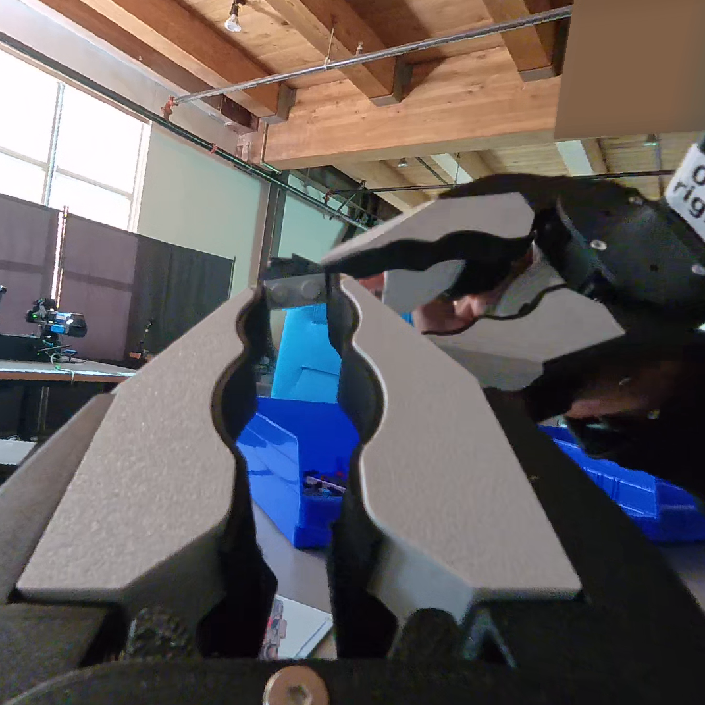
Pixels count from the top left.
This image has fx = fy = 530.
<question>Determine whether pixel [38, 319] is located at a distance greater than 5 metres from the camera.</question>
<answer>no</answer>
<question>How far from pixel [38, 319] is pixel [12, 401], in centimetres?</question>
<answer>43.9</answer>
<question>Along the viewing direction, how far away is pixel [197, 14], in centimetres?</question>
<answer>403.7</answer>
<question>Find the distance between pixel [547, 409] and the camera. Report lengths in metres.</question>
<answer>0.202</answer>
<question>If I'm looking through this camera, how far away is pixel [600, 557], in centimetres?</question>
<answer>7.2</answer>
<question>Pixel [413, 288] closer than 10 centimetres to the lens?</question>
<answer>no</answer>
